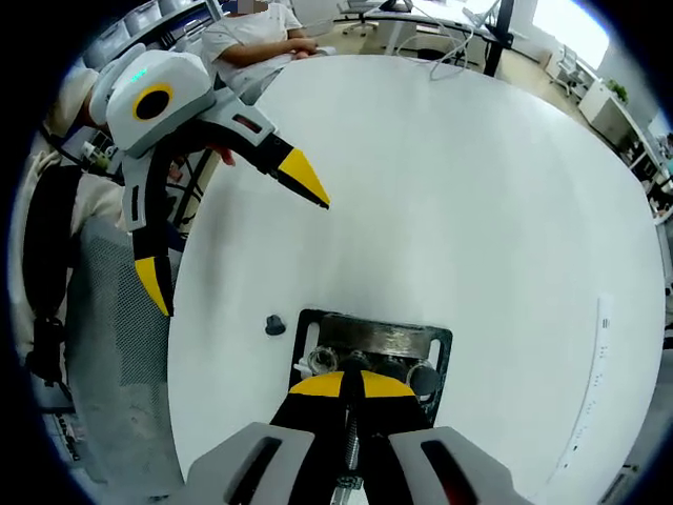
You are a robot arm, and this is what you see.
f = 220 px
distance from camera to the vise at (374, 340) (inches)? 5.8 in
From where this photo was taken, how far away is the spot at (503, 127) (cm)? 23.1 cm
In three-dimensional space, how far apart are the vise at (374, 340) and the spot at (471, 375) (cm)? 11.3 cm
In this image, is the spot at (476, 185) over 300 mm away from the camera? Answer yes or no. No
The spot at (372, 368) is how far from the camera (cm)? 13.0 cm
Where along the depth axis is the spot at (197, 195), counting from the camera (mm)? 1144 mm
